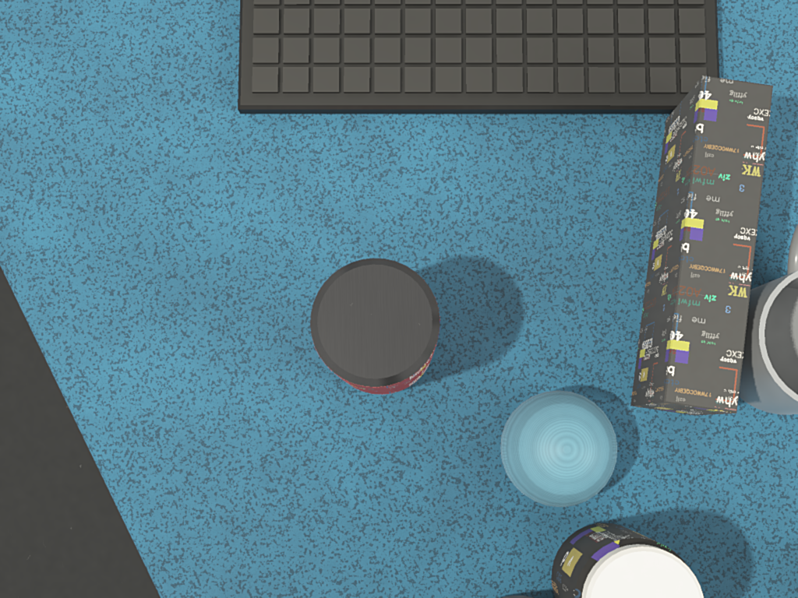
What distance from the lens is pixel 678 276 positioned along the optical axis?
57.1 cm

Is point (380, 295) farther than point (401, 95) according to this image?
No

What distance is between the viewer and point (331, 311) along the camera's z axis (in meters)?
0.532

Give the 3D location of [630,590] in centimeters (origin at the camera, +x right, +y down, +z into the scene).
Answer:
(11.5, 14.4, 52.2)

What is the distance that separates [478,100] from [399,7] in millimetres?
78

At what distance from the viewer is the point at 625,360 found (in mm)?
650

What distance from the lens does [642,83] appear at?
0.654 metres

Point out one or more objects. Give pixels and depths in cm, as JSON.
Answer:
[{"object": "ball", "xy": [559, 448], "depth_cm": 57.8}, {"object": "can", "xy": [376, 325], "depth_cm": 53.1}]

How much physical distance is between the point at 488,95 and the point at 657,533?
11.32 inches

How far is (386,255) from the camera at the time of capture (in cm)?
65.9

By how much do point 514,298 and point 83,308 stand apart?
268mm

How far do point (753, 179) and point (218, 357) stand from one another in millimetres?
330

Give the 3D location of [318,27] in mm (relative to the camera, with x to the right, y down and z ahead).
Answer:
(-50, -170, 660)

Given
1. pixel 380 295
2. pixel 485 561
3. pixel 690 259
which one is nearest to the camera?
pixel 380 295

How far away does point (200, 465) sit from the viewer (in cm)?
64.4

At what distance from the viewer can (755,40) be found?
0.674 m

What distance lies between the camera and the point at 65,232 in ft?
2.174

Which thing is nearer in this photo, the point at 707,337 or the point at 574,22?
the point at 707,337
